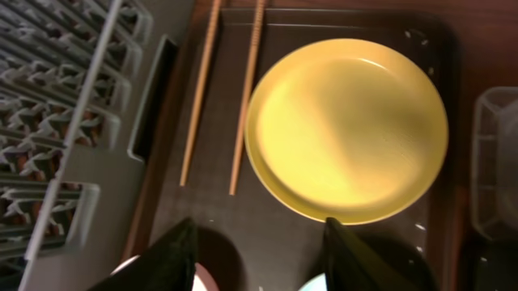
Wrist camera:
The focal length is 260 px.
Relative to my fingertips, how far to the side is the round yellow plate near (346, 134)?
Maybe 8.9 cm to the right.
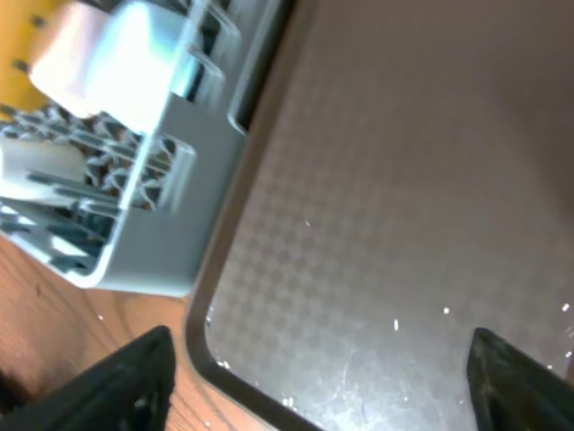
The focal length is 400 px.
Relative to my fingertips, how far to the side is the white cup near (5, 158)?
Maybe 31.2 cm to the left.
